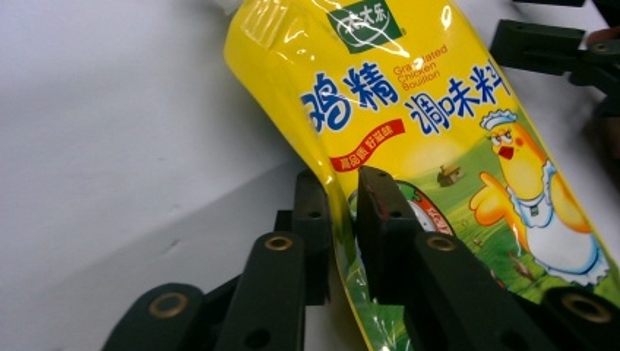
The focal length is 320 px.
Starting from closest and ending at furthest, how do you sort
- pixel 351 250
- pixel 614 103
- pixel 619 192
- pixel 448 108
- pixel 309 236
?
pixel 309 236 < pixel 351 250 < pixel 448 108 < pixel 614 103 < pixel 619 192

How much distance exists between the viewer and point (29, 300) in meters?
0.077

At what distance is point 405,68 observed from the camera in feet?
0.388

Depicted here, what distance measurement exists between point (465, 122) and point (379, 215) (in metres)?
0.072

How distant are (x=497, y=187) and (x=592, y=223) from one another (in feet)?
0.418

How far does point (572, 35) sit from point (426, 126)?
0.103 metres

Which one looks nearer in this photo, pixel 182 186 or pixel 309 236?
pixel 309 236

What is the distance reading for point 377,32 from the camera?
4.65 inches

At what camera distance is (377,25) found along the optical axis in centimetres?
11.9

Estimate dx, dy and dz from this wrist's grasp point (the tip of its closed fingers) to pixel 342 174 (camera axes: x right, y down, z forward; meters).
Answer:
(0.000, -0.007, -0.010)

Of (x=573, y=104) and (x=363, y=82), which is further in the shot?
(x=573, y=104)

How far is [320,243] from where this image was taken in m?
0.072

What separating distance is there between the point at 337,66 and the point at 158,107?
0.198 ft

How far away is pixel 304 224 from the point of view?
0.073 meters

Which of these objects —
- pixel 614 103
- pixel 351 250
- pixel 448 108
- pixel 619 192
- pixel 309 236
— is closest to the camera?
pixel 309 236

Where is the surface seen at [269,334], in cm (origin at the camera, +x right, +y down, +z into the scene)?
(-0.6, 2.3, 4.6)

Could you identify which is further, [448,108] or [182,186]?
[448,108]

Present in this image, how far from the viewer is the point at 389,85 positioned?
0.377ft

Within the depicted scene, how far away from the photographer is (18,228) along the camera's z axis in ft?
0.261

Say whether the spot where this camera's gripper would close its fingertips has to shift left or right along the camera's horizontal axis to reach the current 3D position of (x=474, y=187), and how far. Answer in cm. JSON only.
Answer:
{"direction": "right", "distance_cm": 5.0}

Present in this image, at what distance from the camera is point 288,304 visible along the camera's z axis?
5.1 centimetres

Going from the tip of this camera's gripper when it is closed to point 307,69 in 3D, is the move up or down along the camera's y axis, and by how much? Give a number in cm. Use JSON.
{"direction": "up", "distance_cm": 4.1}

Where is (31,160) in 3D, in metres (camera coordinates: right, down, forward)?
(-0.074, -0.004, 0.084)

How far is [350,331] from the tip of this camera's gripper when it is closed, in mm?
49

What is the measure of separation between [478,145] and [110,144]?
0.415 feet

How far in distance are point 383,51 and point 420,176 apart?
0.048 m

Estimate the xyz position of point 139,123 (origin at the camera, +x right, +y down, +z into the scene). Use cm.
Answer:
(-5.2, -1.6, 9.8)
